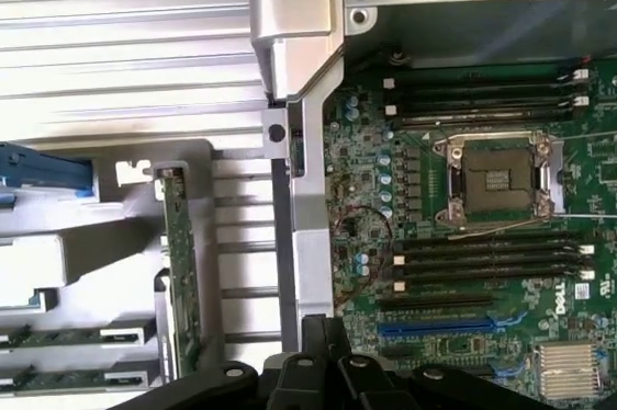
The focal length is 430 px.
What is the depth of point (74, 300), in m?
0.368
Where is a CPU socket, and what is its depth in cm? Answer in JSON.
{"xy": [498, 173], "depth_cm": 34.2}
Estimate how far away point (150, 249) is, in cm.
36.7
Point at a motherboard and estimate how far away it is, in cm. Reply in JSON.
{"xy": [483, 197], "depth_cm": 34.4}
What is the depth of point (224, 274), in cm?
37.1
